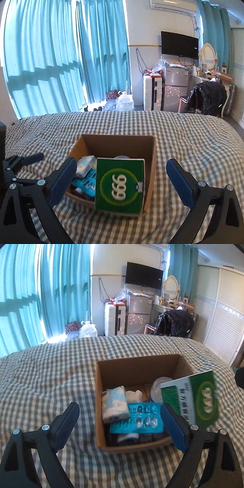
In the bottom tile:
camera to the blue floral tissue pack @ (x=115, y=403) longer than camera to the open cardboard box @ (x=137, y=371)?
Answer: No.
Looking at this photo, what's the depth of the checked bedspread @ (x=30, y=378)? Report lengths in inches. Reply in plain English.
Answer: The checked bedspread @ (x=30, y=378) sits about 12 inches away.
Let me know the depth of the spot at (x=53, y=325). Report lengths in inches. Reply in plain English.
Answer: I'd say 71 inches.
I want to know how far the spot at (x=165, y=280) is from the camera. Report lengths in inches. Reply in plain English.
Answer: It's 66 inches away.
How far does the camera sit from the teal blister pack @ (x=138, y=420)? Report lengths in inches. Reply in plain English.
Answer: That's 8 inches.
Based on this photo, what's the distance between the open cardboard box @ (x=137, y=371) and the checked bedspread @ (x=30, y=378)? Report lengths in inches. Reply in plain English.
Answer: roughly 14 inches
